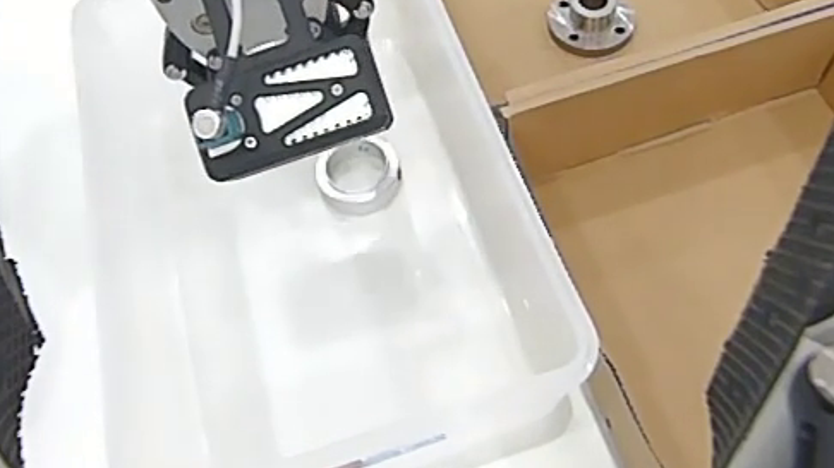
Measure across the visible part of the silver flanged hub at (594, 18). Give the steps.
Actual size ≈ 5.6 cm
Edge pixels: (548, 18), (634, 18)
Apparent size = 634 - 548 = 86 px
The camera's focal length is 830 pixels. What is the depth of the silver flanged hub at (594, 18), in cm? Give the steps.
Depth = focal length · actual size / apparent size = 830 · 5.6 / 86 = 54.0 cm
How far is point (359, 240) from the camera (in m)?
0.474
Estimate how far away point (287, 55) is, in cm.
28.7
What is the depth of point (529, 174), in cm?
47.3
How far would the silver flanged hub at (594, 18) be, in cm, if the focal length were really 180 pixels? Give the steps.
Depth = focal length · actual size / apparent size = 180 · 5.6 / 86 = 11.7 cm
